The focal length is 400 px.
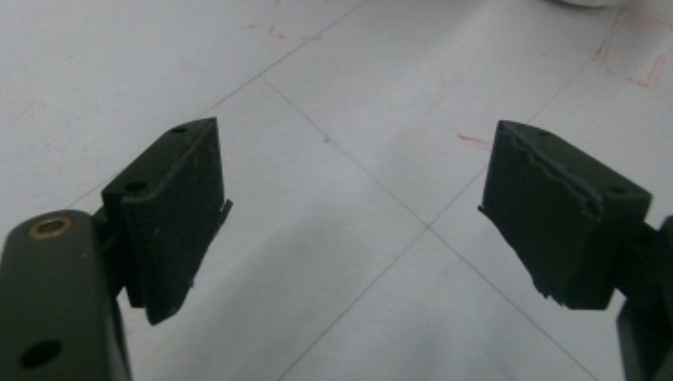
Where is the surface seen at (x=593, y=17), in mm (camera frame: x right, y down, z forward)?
(121, -82, 186)

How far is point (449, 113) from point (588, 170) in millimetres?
89

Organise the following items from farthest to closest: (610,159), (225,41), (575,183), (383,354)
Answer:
(225,41) > (610,159) > (383,354) > (575,183)

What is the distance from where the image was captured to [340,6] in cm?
18.4

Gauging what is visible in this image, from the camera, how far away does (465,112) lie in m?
0.161

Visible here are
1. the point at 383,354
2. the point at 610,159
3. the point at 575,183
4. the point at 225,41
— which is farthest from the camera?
the point at 225,41

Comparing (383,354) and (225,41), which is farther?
(225,41)

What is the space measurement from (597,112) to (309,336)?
143mm

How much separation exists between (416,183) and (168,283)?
95mm

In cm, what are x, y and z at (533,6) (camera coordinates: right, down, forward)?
(9.4, -8.8, 18.8)

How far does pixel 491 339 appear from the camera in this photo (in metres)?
0.124

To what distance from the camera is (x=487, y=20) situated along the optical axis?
0.603 ft

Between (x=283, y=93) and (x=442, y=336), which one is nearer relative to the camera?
(x=442, y=336)

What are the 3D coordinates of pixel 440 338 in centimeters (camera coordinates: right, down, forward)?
(3.2, 4.6, 12.4)

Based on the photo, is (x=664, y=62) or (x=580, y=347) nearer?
(x=580, y=347)

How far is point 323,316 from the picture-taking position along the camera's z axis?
12.6cm

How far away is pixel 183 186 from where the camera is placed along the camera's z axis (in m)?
0.084

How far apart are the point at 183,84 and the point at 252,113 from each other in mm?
33

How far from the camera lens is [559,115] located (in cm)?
16.0

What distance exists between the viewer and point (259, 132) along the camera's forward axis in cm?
15.4

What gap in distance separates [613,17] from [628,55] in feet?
0.080

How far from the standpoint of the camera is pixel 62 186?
0.140 meters

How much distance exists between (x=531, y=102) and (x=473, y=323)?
0.308 ft
